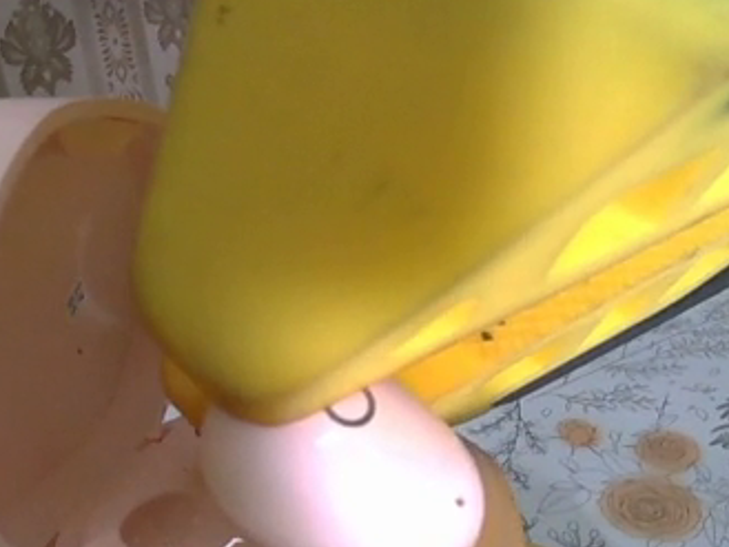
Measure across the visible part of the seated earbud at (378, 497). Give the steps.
Physical size ~ 1.8 cm
Edges: (232, 519), (479, 482)
Size in the image = sqrt((479 - 232)**2 + (519 - 482)**2) = 250 px
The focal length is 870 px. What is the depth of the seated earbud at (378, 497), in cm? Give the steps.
Distance from the camera = focal length * physical size / size in the image = 870 * 1.8 / 250 = 6.3 cm
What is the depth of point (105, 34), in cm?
67.3
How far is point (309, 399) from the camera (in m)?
0.055
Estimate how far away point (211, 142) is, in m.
0.053
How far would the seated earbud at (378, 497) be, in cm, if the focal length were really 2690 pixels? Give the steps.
Distance from the camera = focal length * physical size / size in the image = 2690 * 1.8 / 250 = 19.4 cm
